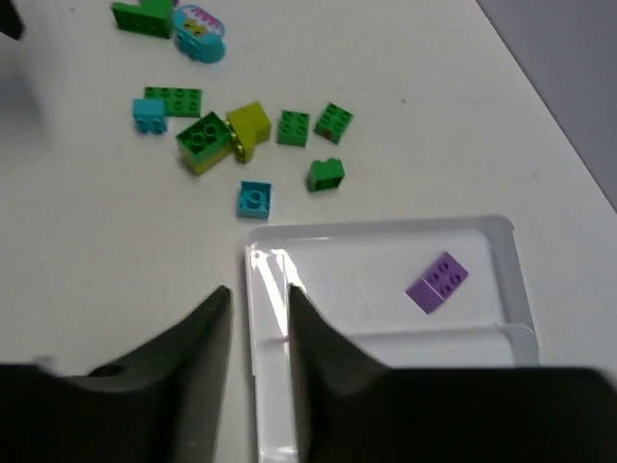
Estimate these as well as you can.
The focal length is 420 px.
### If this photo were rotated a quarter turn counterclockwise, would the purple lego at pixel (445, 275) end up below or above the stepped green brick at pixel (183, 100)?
above

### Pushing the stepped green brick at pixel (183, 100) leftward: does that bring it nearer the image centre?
no

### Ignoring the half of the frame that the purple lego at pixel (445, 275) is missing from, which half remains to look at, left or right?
right

